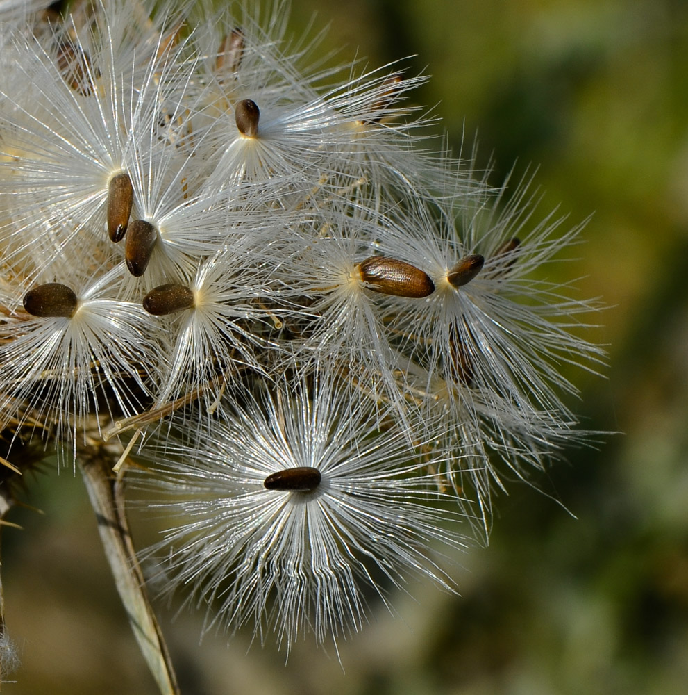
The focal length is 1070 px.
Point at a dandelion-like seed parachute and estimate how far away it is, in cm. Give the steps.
Position in the image: (297, 512)
Opposite edges: (147, 504), (455, 512)
Size in pixels = √((455 - 147)² + (512 - 504)²) = 308 px
True size ≈ 2.9 cm
Depth = focal length × true size / size in pixels = 1070 × 2.9 / 308 = 10.1 cm
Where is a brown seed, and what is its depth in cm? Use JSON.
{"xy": [395, 277], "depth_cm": 9.3}
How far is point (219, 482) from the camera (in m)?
0.103
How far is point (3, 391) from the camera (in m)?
0.097
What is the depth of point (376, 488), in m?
0.103
